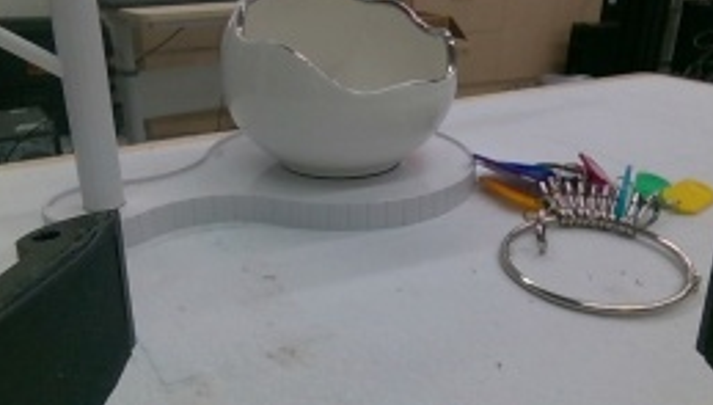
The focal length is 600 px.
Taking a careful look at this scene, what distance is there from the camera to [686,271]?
0.894 feet

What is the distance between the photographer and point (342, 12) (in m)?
0.38

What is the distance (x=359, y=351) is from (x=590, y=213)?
0.545ft

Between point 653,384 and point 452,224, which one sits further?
point 452,224

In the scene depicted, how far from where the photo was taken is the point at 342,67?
1.301 ft

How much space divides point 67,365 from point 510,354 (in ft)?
0.57

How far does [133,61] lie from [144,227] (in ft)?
5.12

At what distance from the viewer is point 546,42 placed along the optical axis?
311.3 cm

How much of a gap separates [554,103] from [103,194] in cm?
43.6

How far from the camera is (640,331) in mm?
229

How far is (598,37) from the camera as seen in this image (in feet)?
9.75

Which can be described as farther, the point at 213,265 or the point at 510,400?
the point at 213,265

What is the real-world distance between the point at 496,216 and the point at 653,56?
204.6 cm

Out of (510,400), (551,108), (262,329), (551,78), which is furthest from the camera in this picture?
(551,78)

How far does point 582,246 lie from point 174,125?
1.95 metres

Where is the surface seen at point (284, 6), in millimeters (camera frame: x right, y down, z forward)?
(-43, -118, 361)

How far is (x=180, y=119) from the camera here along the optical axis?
208.1cm

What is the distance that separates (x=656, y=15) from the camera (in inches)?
79.32

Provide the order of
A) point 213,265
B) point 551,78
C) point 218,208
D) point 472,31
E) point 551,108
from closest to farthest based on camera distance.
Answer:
point 213,265 → point 218,208 → point 551,108 → point 472,31 → point 551,78

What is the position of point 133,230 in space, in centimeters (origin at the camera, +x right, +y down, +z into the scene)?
(-10.9, 1.3, 29.2)

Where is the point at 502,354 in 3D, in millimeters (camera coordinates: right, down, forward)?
(53, 55, 216)

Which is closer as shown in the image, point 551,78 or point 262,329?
point 262,329

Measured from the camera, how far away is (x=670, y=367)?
0.687 ft
